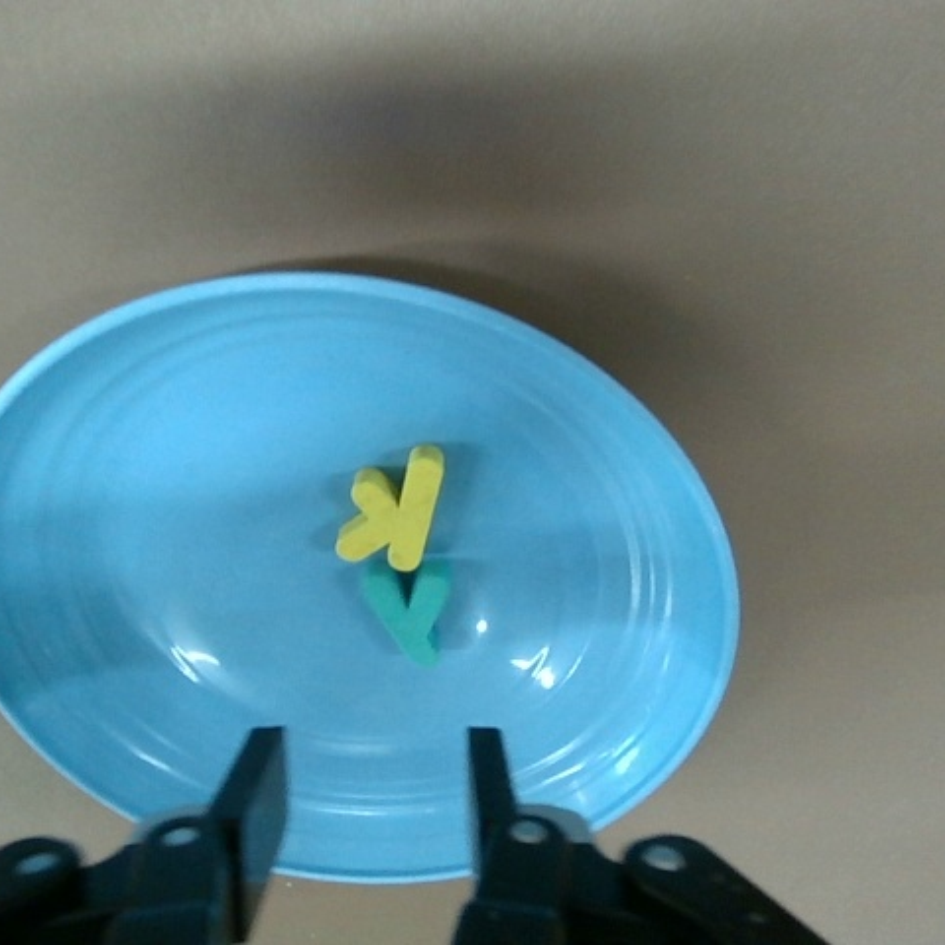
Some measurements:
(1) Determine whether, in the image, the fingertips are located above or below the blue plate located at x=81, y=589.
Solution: below
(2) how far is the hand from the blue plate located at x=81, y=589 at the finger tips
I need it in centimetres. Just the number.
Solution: 9.7
